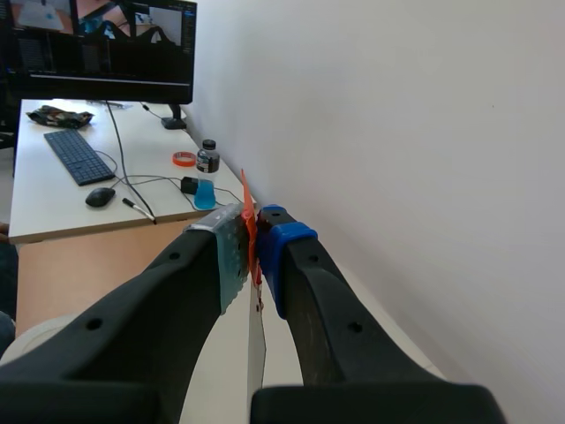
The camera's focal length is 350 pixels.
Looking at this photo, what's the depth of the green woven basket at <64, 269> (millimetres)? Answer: I'd need a view that shows the green woven basket, and this one doesn't.
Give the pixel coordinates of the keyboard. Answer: <80, 155>
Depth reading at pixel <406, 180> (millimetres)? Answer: Roughly 690 millimetres.
